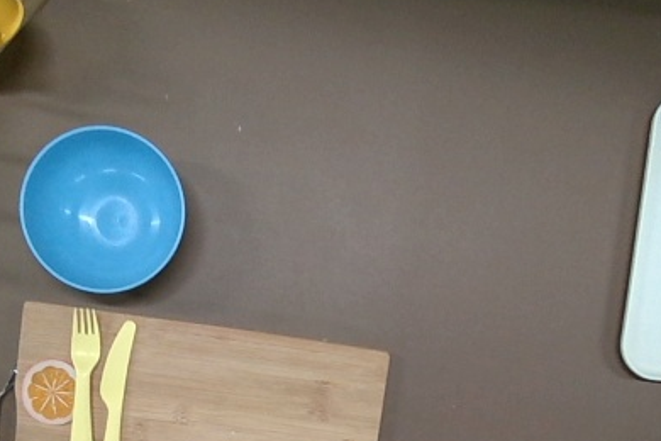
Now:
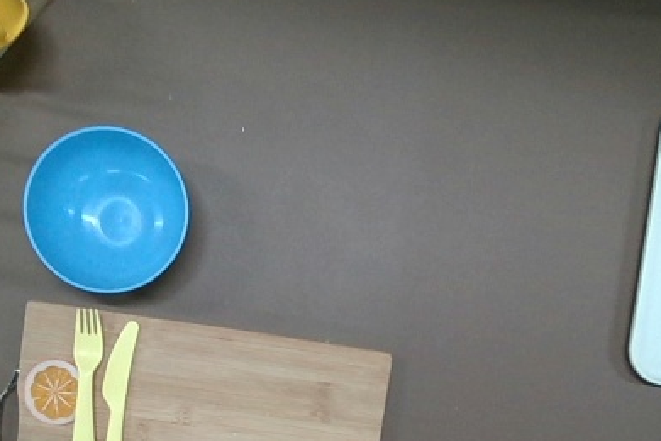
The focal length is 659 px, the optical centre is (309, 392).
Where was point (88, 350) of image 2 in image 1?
[86, 350]
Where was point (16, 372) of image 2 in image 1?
[13, 372]
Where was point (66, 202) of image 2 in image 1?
[63, 202]
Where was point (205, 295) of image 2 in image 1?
[203, 295]
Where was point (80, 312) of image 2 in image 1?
[77, 312]
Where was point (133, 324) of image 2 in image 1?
[130, 324]
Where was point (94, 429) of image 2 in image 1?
[91, 429]
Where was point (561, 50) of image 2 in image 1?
[557, 47]
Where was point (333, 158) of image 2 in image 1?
[329, 157]
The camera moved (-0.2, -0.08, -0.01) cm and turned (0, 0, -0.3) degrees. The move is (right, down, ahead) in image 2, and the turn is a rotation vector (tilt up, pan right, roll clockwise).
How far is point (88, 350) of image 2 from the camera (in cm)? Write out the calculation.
Same point in image 1: (86, 350)
Lens distortion: small
Corrected for the turn = (86, 350) rotated by (0, 0, 0.3) degrees = (86, 349)
Parallax in x = 86 - 88 = -2 px, too small to triangulate
Depth: about 57.9 cm
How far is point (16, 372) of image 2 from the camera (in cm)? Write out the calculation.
Same point in image 1: (13, 372)
Lens distortion: small
Corrected for the turn = (13, 372) rotated by (0, 0, 0.3) degrees = (13, 370)
Parallax in x = 13 - 16 = -3 px, too small to triangulate
Depth: about 58.9 cm
